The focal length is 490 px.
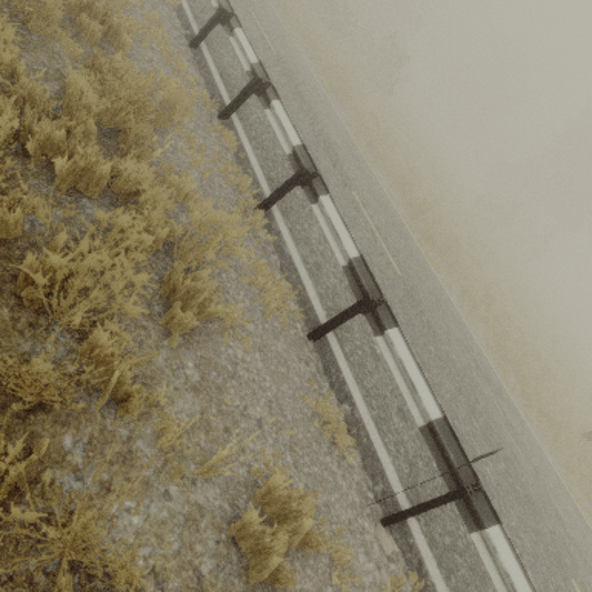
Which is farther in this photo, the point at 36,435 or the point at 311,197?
the point at 311,197

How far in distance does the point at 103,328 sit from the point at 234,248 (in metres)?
1.70

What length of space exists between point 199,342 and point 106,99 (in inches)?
105

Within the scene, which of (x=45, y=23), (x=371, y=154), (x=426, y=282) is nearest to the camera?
(x=45, y=23)

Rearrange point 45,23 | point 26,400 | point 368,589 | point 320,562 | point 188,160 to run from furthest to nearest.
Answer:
point 188,160, point 45,23, point 368,589, point 320,562, point 26,400

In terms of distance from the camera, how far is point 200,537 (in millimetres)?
3222

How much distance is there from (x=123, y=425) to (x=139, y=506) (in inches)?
20.1

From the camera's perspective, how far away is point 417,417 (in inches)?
206

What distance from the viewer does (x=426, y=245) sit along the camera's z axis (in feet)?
48.6

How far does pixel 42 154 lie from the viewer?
4.01m

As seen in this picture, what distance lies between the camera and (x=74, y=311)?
3.19m

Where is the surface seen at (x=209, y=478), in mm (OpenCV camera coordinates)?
(-628, 1293, 3543)

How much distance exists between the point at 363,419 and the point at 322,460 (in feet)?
3.10

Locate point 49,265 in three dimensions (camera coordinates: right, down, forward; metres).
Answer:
(-1.49, -0.19, 2.83)

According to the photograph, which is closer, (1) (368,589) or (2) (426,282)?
(1) (368,589)

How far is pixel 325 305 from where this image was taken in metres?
6.39

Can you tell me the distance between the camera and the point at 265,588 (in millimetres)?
3424

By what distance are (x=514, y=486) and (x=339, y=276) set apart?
405 centimetres

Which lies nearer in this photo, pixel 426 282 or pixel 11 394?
pixel 11 394

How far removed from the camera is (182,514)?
3202 millimetres

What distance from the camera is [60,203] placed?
3856 mm
